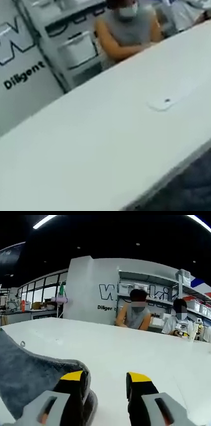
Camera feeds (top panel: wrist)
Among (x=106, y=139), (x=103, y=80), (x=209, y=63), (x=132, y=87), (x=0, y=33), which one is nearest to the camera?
(x=106, y=139)

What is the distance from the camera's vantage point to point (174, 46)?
2.923 feet

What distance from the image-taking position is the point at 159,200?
6.96 inches

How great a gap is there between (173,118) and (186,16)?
1760 mm

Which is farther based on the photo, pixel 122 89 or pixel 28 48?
pixel 28 48

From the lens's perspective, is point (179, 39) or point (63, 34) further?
point (63, 34)

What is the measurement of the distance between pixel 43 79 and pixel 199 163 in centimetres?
237.4

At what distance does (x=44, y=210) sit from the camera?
28.1cm

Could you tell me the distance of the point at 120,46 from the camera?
5.446 ft

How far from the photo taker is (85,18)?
97.27 inches

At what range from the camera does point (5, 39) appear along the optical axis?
7.213 ft

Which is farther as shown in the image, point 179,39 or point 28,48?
point 28,48

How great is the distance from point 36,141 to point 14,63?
1.964 m

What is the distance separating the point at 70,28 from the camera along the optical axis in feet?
7.923

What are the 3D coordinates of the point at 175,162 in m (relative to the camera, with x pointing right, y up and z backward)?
(0.087, -0.070, -0.249)

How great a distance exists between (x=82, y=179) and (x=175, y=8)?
2.053m

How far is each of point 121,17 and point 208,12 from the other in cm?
69.3

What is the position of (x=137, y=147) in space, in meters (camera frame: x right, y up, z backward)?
(0.050, -0.063, -0.323)

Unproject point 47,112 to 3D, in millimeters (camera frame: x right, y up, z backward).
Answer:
(-238, -24, -848)

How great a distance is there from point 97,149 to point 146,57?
2.143 feet

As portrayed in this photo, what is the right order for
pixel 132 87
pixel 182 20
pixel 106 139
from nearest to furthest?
pixel 106 139
pixel 132 87
pixel 182 20

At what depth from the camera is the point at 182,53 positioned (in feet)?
2.323

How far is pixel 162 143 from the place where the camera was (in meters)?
0.299
